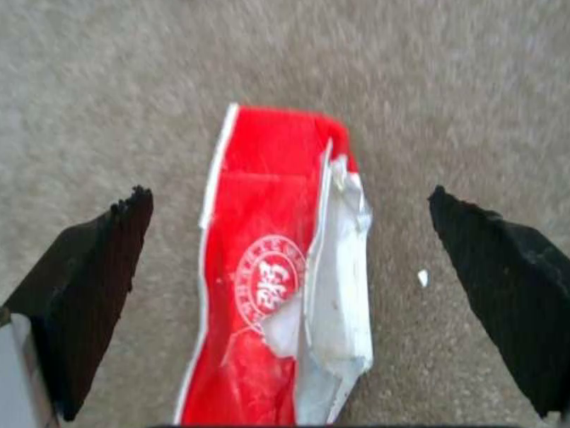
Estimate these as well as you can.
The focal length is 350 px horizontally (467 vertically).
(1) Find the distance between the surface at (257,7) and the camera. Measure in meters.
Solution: 0.283 m
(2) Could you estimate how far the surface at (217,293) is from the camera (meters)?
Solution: 0.208 m
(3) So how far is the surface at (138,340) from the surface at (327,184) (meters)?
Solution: 0.141 m
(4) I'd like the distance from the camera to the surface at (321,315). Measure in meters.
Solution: 0.185 m
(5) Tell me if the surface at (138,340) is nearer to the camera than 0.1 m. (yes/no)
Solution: no
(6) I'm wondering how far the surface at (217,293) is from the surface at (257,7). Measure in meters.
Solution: 0.184 m
